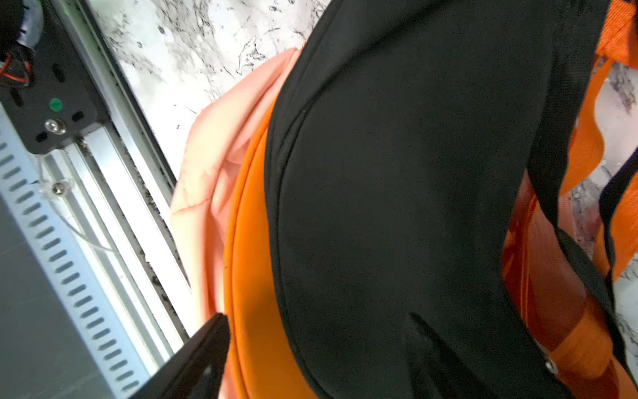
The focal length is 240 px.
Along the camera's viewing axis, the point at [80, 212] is 8.3 inches out.
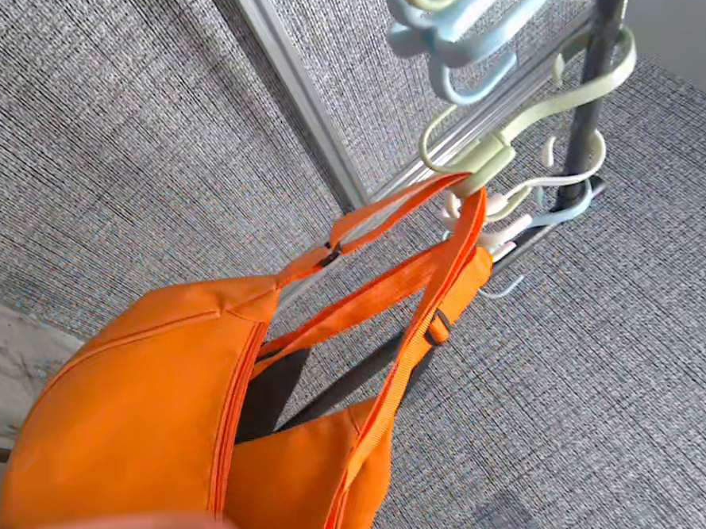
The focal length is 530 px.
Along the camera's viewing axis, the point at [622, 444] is 31.3 inches out.
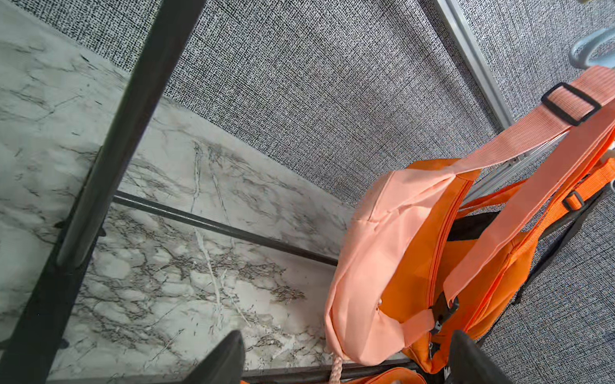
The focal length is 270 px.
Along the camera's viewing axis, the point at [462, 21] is 19.5 inches out.
